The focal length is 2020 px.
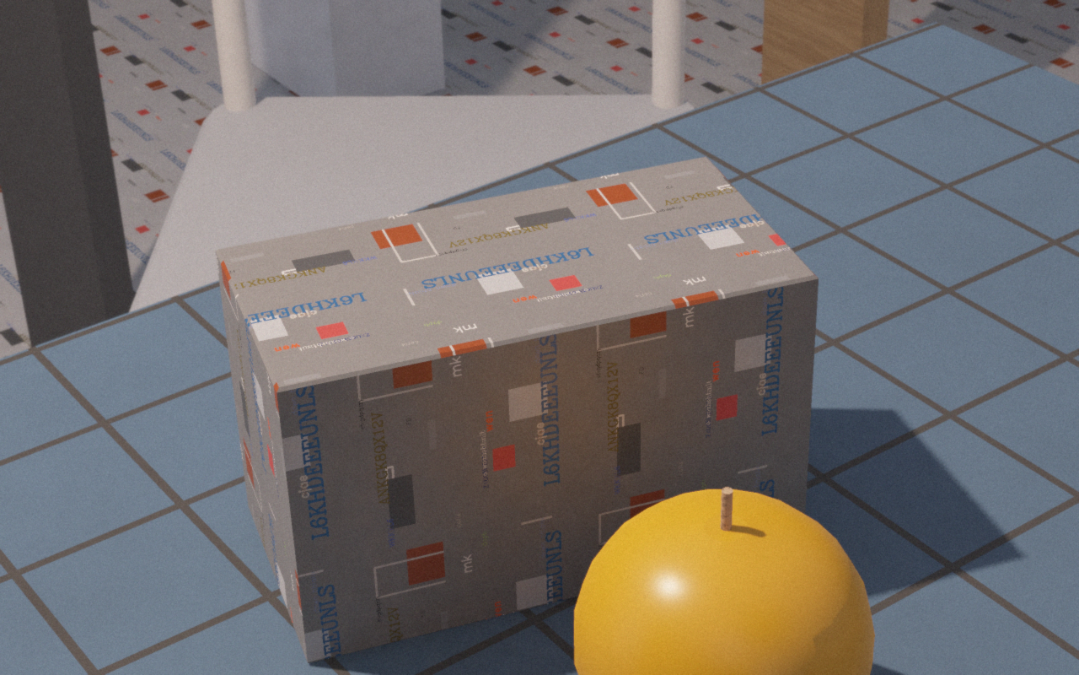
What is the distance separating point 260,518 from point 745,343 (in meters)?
0.14

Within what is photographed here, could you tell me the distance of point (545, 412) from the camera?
0.49 m

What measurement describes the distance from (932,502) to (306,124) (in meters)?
1.27

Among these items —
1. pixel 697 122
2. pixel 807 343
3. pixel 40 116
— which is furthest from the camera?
pixel 40 116

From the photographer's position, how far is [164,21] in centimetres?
309.6

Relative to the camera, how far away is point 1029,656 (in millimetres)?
501

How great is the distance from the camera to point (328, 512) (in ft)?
1.58

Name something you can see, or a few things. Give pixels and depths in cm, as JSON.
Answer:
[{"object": "box", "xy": [507, 391], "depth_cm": 48.3}]

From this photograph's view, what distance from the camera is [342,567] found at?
1.617ft

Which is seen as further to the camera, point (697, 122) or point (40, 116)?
point (40, 116)

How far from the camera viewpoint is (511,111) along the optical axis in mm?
1773

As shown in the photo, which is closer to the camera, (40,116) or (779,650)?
(779,650)

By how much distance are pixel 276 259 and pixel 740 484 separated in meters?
0.13

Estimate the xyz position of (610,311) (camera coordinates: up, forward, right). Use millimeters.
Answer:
(6, 485, 17)

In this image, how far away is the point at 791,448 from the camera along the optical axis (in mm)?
523

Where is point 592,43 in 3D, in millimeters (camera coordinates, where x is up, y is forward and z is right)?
(435, 2990, 78)

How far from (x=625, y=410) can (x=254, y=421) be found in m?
0.09

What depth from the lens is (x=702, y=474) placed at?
517 millimetres
